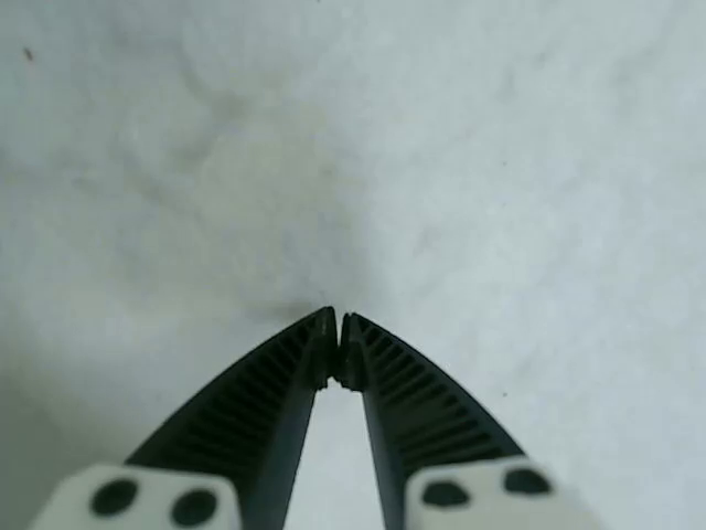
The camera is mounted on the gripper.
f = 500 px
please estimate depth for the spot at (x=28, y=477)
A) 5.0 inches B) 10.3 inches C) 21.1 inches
A
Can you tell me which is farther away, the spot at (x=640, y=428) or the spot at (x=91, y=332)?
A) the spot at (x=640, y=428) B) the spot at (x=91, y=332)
A
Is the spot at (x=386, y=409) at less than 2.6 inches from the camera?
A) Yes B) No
B
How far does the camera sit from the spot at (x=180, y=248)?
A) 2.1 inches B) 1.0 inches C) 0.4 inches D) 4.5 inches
D
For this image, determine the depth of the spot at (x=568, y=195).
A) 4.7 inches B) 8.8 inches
A
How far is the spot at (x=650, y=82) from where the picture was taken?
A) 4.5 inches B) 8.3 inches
A
